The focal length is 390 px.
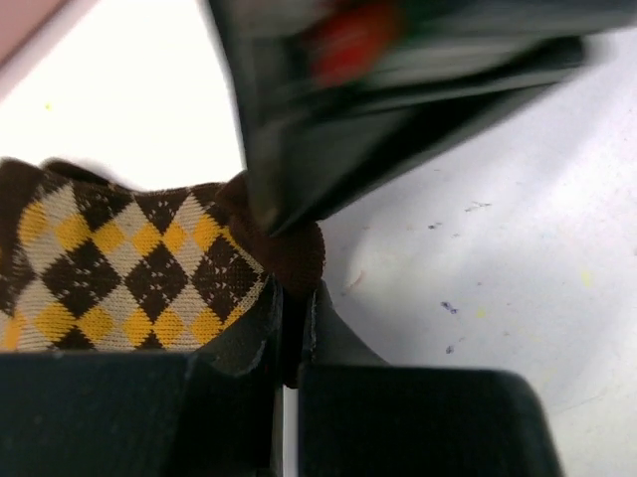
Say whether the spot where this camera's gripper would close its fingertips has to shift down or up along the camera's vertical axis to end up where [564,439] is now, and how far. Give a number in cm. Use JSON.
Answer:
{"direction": "down", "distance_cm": 5.1}

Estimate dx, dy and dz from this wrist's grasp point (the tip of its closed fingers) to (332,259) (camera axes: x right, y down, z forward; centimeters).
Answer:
(1.3, -1.0, 1.4)

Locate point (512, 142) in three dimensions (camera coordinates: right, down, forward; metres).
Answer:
(0.084, -0.042, 0.166)

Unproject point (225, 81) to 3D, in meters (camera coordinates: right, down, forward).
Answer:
(-0.047, -0.081, 0.197)

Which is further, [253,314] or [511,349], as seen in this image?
[511,349]

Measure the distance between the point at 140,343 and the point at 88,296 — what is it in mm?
32

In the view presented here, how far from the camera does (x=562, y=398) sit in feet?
0.449

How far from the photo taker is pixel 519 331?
0.145m

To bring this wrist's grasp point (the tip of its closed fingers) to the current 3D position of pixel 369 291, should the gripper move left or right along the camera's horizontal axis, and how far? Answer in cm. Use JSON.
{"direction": "right", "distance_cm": 2.7}

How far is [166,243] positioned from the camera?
0.555 feet

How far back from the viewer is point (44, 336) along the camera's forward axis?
0.157 m

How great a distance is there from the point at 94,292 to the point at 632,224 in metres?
0.219

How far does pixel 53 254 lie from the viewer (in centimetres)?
16.6

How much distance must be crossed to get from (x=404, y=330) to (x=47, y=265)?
15.2 cm

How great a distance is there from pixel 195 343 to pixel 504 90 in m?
0.136

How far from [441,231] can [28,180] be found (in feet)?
0.603

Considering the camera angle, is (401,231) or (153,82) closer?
(401,231)

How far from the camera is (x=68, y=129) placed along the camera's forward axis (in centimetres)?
20.4

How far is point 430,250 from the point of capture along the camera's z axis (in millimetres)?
158

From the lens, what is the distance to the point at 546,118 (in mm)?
166

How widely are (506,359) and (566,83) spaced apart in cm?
12.2

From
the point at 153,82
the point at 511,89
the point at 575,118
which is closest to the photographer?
the point at 511,89

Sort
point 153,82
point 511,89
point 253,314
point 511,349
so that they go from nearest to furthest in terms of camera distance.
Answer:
1. point 511,89
2. point 253,314
3. point 511,349
4. point 153,82

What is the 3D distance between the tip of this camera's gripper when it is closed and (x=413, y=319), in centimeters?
4.6

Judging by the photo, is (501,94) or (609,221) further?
(609,221)

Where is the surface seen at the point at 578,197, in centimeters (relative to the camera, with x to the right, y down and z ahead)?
(10.5, -1.8, 15.5)

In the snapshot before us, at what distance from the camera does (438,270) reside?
0.156 metres
